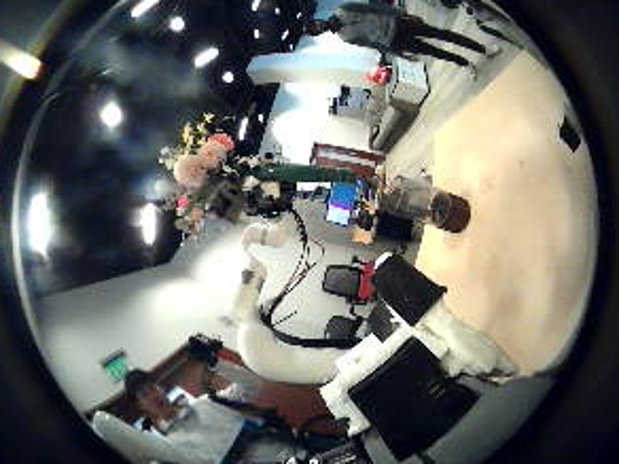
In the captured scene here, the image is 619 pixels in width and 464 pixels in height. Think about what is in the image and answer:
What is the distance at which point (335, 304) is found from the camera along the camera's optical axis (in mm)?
2052

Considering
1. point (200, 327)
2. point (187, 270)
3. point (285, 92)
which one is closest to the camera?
point (200, 327)

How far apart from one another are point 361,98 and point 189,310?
17.963 feet

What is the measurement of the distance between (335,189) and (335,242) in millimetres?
1166

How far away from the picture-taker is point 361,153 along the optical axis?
4026 millimetres

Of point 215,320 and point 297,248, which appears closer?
point 215,320

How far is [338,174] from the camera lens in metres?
0.29

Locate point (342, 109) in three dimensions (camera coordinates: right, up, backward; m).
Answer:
(0.936, 3.371, -3.634)

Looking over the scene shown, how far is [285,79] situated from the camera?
2.85m

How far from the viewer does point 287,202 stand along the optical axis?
445mm

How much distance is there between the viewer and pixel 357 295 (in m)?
2.06

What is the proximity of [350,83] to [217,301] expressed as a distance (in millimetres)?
4631

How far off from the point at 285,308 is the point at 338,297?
741mm

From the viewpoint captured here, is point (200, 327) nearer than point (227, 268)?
Yes

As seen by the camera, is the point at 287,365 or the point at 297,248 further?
the point at 297,248

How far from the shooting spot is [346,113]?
3766 millimetres

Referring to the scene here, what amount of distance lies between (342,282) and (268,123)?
4602 millimetres

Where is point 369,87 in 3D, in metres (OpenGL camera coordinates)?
(1.329, 3.057, -2.495)

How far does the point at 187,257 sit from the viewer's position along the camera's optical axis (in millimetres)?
2153

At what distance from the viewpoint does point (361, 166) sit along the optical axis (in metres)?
4.17

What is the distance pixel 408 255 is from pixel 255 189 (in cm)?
224.9

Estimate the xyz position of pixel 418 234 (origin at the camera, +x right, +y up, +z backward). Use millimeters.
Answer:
(1402, -38, -1818)

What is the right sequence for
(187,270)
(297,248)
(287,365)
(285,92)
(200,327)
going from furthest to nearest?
(285,92)
(297,248)
(187,270)
(200,327)
(287,365)
